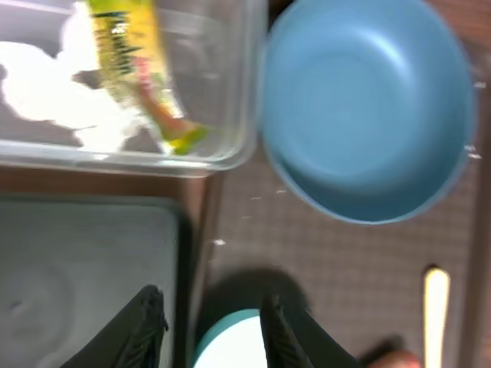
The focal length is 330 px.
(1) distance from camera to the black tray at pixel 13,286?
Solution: 26.1 centimetres
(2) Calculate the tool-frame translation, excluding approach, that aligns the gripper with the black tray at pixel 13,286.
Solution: 15.5 centimetres to the left; 11.6 centimetres down
